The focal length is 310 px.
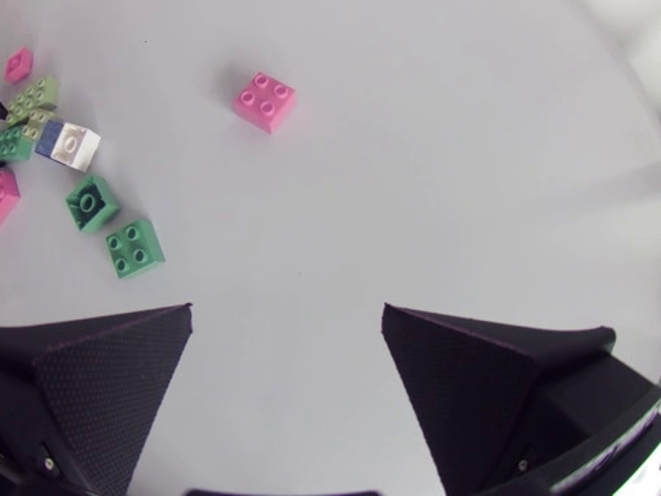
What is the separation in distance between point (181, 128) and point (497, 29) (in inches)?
12.84

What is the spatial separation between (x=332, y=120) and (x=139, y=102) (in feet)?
0.506

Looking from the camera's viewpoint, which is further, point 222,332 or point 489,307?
point 489,307

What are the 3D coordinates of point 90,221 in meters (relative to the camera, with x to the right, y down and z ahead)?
(-0.162, -0.017, 0.167)

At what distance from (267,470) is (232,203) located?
207 mm

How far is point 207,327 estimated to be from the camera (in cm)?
19.7

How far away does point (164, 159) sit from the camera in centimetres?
19.7

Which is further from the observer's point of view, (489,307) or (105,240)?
(489,307)

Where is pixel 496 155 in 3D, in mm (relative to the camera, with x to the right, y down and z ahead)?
(140, -74, 226)

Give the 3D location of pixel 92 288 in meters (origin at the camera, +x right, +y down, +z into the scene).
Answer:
(-0.178, 0.034, 0.187)

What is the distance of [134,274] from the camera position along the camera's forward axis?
184 millimetres

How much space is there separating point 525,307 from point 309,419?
193mm

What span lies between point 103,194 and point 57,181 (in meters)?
0.076

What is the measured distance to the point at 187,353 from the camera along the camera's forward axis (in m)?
0.195

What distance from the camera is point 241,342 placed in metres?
0.199

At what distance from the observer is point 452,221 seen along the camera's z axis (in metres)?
0.219

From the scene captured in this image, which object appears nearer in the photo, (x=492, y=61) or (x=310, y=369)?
(x=310, y=369)

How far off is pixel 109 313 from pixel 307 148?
0.192 meters

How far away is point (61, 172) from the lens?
18.5 cm

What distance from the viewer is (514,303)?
0.224 meters

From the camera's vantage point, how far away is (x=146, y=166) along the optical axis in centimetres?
19.5
